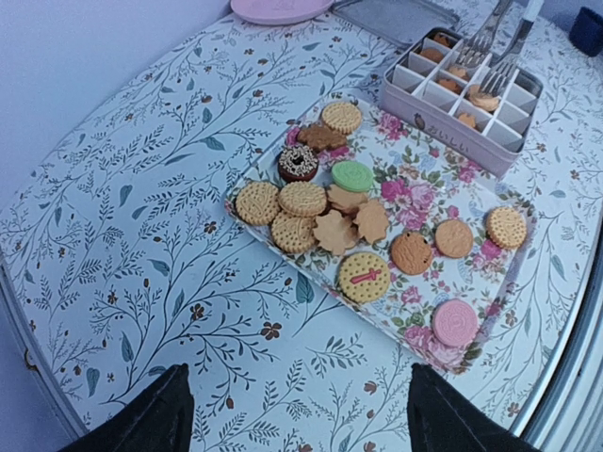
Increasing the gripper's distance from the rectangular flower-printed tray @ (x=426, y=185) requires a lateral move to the left.
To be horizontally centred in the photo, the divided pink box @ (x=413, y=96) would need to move left.
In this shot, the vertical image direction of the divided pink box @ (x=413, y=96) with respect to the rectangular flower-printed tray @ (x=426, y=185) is up.
